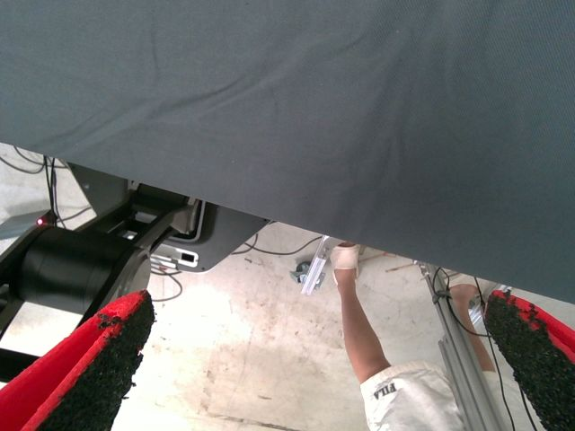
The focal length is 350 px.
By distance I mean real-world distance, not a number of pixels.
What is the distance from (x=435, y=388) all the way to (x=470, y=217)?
85.1 cm

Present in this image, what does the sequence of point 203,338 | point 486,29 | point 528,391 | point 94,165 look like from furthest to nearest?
point 203,338, point 94,165, point 486,29, point 528,391

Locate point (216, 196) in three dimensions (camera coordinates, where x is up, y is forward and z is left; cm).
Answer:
(1.1, 26.4, 5.8)

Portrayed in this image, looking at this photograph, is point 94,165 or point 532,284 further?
point 532,284

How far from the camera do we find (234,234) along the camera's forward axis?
1.005m

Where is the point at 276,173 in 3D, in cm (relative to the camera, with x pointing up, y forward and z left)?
(2.7, 25.0, 1.2)

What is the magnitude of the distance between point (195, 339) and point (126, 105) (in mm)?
1743

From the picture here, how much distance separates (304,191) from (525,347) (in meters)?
0.188

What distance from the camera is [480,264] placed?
11.05 inches

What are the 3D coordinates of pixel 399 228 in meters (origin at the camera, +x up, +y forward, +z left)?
(-0.014, 0.268, -0.083)

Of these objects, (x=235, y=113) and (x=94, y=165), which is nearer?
(x=235, y=113)

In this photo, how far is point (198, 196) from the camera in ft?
0.868

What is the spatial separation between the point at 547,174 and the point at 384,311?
4.867 ft

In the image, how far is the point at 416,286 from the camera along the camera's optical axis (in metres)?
1.537

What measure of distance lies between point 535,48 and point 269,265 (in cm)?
136.5

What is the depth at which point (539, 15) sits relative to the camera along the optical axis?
0.612 ft

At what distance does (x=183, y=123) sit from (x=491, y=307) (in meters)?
0.209

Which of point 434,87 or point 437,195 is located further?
point 437,195

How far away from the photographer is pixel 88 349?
70 mm

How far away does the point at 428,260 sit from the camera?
0.283 m

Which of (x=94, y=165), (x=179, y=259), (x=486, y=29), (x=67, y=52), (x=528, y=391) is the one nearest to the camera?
(x=528, y=391)

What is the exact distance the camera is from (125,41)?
0.208 m

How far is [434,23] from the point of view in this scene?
0.192 meters
